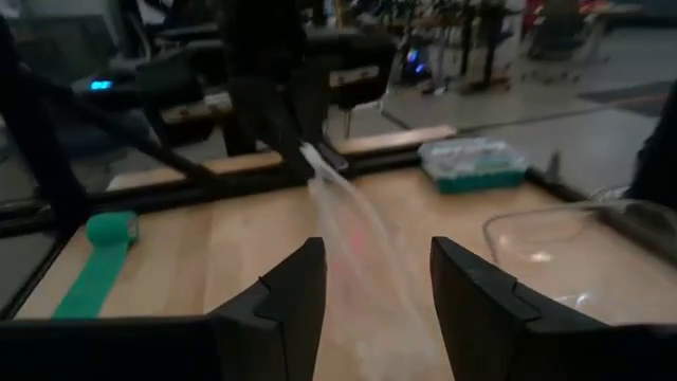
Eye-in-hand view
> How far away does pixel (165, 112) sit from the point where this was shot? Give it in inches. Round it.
9
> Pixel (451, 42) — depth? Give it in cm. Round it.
433
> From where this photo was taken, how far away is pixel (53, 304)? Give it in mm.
384
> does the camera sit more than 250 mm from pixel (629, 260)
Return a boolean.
true
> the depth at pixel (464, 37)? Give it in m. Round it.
4.18
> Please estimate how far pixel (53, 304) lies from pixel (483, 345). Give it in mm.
485
